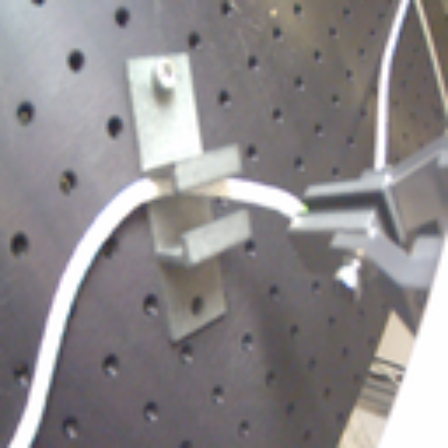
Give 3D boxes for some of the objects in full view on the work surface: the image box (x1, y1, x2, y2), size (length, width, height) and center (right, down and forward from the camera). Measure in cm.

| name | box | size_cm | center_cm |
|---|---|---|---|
| metal bracket | [130, 56, 252, 343] | [8.7, 2.9, 2.9] | [-1.2, -0.9, 14.0] |

